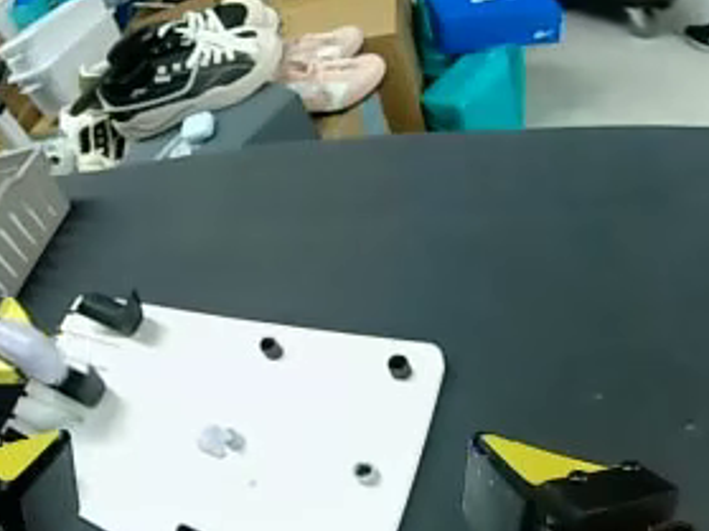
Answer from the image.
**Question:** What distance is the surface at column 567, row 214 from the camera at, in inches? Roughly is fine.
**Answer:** About 13 inches.

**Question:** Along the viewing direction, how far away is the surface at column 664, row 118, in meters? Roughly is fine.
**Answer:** I'd say 1.38 meters.

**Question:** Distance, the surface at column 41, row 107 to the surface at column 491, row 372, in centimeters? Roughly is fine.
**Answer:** My estimate is 188 centimeters.

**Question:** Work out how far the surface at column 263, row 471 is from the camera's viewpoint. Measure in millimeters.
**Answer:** Somewhere near 271 millimeters.

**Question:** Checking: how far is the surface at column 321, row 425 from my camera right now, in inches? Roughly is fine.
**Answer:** Roughly 11 inches from the viewpoint.

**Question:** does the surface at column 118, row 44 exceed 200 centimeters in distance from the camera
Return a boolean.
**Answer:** false

